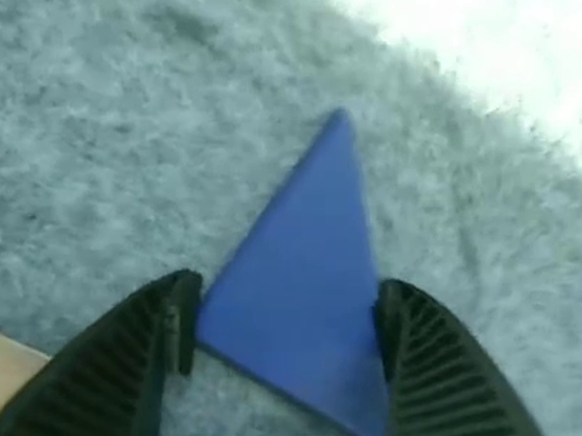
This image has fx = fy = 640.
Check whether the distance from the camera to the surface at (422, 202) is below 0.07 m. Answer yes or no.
no
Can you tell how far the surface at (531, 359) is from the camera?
0.124 m
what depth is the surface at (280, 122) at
0.110 m
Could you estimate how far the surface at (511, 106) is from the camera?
0.112 m
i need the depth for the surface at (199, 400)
0.122 m
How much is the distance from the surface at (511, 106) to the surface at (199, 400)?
0.077 m
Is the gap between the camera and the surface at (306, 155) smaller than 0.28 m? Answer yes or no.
yes
